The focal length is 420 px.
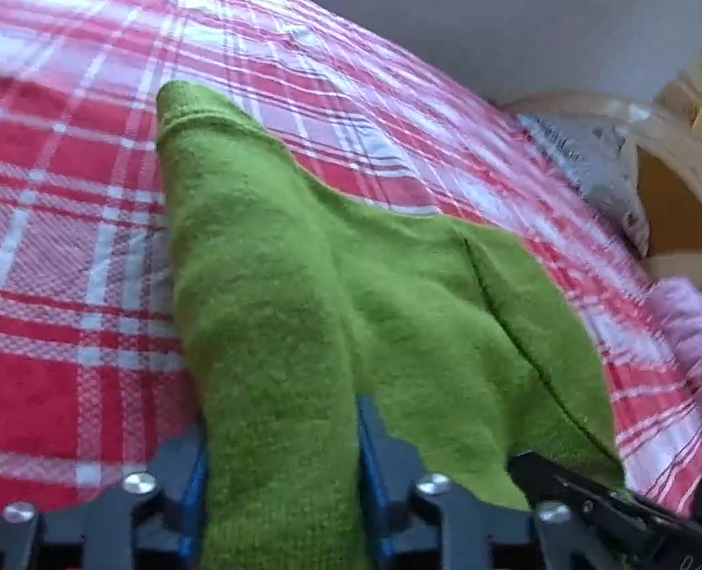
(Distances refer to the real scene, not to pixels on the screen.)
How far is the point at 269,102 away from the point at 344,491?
1.041 ft

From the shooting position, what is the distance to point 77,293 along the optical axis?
0.125m

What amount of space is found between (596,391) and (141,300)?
0.227 m

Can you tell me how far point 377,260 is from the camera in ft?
0.664

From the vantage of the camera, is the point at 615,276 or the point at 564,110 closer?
the point at 615,276

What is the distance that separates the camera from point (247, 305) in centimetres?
11.2

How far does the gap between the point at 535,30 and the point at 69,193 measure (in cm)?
245.1

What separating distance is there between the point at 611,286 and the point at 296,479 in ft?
2.452

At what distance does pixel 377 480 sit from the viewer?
0.274 ft

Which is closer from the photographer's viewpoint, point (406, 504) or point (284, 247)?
point (406, 504)

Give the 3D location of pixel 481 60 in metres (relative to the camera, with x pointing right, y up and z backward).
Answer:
(0.755, 1.217, -1.957)

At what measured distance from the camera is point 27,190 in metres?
0.134

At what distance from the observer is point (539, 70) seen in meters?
1.757

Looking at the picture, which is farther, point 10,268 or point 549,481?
point 549,481

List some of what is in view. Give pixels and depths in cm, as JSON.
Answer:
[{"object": "small green knitted sweater", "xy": [298, 274], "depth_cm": 12.4}]

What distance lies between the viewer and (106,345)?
0.397 feet

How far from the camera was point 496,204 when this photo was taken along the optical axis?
49.1 centimetres

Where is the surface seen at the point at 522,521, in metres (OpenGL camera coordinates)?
(0.039, -0.049, -0.073)
